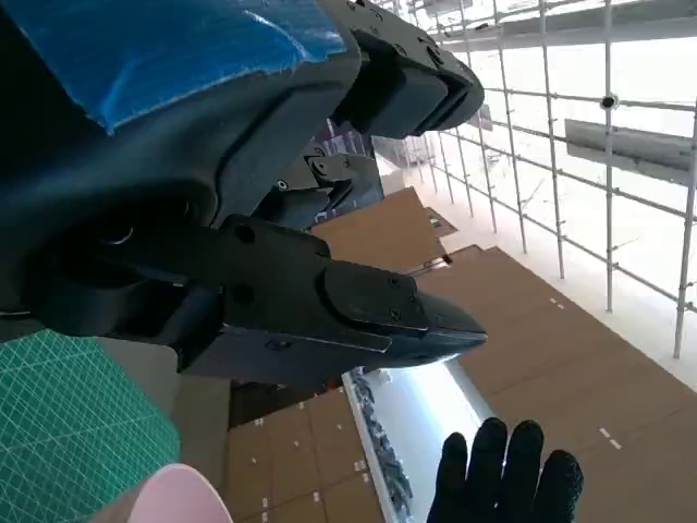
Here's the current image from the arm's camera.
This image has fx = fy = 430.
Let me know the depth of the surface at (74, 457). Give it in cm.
33.4 centimetres
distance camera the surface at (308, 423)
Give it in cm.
243.0 centimetres
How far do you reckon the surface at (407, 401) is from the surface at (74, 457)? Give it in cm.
238.4 centimetres
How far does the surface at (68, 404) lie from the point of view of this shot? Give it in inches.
13.7 inches
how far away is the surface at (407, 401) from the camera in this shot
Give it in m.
2.548 metres
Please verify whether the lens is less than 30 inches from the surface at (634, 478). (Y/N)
N
